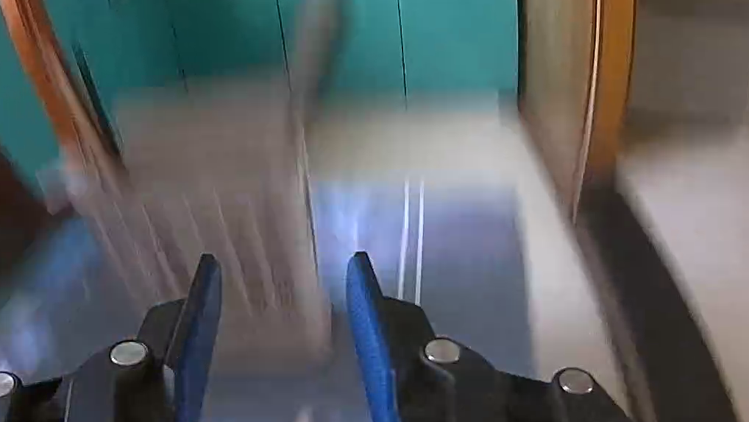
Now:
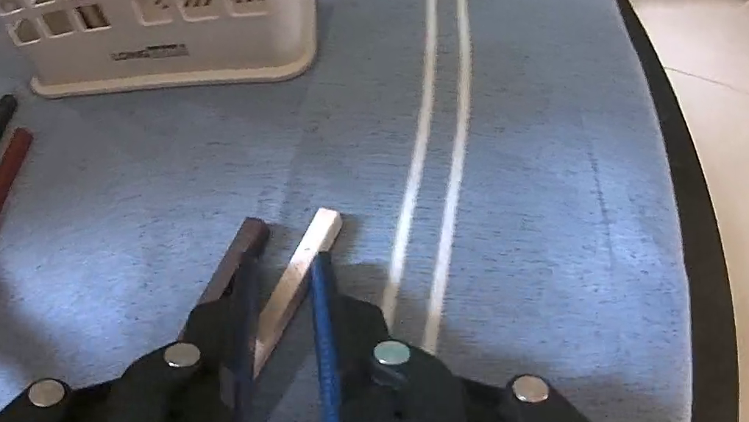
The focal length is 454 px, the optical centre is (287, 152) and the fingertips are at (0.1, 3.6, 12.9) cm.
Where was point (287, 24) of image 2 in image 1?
[313, 328]
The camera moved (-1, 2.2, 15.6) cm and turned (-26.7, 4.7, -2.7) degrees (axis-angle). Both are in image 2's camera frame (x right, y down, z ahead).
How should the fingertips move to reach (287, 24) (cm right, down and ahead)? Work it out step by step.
Match in image 1: (313, 328)
Lens distortion: too large to triangulate
Depth by eye ≈ 16.2 cm
Right of the camera = (x − centre x) × depth ÷ focal length = (287 − 287) × 16.2 ÷ 454 = 0.0 cm
Down from the camera = (y − centre y) × depth ÷ focal length = (24 − 152) × 16.2 ÷ 454 = -4.6 cm
From the fingertips = (right, down, depth) − fingertips = (0.0, -4.6, 16.2) − (0.1, 3.6, 12.9) = (-0.1, -8.2, 3.3) cm
Between the fingers? no
